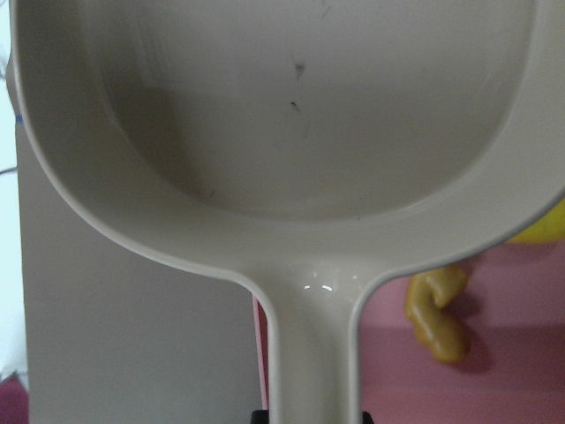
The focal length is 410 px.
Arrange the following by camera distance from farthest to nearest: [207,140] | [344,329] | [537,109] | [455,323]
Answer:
[455,323] > [207,140] > [537,109] > [344,329]

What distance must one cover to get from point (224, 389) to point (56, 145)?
0.372 metres

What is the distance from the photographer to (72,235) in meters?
0.508

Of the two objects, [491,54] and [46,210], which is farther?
[46,210]

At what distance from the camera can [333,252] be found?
0.493 feet

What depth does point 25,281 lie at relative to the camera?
1.745ft

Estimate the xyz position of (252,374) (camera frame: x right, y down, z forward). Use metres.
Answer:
(-0.033, 0.174, 0.449)

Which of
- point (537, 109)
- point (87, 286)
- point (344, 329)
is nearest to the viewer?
point (344, 329)

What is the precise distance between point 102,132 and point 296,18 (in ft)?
0.334

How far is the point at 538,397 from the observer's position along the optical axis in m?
0.363

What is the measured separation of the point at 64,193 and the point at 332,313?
106mm

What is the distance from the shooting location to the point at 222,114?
190mm

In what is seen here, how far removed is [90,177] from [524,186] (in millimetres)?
163

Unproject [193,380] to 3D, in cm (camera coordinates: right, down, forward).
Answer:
(-10.2, 19.0, 47.0)

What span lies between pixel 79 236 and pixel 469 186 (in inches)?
18.62

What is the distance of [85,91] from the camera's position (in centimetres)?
18.9

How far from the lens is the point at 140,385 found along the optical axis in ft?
1.610

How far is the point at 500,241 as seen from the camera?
0.129 m

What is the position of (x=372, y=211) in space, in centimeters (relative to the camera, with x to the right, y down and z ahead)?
(3.8, -0.1, 17.4)

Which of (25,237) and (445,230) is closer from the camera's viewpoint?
(445,230)

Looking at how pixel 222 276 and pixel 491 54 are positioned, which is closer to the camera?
pixel 222 276

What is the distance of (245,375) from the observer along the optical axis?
451 mm

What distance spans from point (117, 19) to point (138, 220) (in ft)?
0.334
